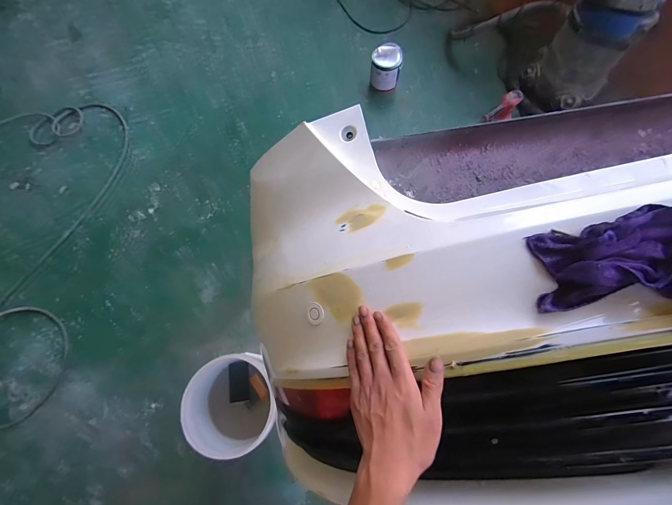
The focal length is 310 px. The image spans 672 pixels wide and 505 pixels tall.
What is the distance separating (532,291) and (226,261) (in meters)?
1.321

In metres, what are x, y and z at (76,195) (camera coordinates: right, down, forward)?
(-1.358, -0.295, 1.607)

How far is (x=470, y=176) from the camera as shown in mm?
582

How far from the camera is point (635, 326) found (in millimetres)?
325

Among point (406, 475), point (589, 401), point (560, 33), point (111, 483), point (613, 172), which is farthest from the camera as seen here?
point (560, 33)

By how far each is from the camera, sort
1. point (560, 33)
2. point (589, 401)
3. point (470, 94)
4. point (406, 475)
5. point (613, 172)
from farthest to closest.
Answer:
point (470, 94)
point (560, 33)
point (613, 172)
point (589, 401)
point (406, 475)

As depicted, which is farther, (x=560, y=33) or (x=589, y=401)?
(x=560, y=33)

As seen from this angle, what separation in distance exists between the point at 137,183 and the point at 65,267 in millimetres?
514

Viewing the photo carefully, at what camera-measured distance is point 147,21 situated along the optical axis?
1960 mm

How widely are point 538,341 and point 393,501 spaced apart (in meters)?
0.221

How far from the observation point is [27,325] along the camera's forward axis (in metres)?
1.350

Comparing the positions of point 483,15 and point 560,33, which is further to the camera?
point 483,15

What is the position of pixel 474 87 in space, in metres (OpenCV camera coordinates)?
(0.748, -0.893, 1.661)

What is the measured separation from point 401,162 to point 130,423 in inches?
56.18

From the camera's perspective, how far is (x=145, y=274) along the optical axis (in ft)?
4.688

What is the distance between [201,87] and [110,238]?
38.64 inches

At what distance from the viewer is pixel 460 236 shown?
1.287 ft

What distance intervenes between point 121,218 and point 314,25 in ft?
5.099

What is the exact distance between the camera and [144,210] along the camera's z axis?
1.535 m

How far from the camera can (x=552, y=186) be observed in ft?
1.516

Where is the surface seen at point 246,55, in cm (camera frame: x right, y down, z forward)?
(-53.9, -118.1, 184.0)

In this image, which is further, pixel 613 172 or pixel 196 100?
pixel 196 100

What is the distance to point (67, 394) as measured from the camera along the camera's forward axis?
4.149 ft
